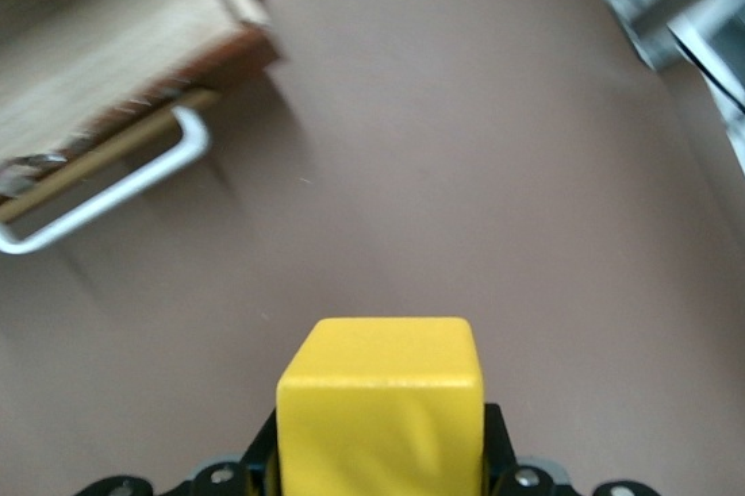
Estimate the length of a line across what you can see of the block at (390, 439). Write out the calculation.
Physical size ≈ 5.4 cm
Opposite edges: (279, 439), (482, 439)
Apparent size = 482 − 279 = 203 px
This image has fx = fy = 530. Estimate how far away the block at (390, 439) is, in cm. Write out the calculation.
Depth = focal length × physical size / apparent size = 530 × 5.4 / 203 = 14.1 cm
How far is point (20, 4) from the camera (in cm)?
39.2
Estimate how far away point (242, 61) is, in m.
0.375
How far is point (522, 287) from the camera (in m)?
0.551
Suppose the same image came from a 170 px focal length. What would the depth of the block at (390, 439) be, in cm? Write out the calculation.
Depth = focal length × physical size / apparent size = 170 × 5.4 / 203 = 4.5 cm
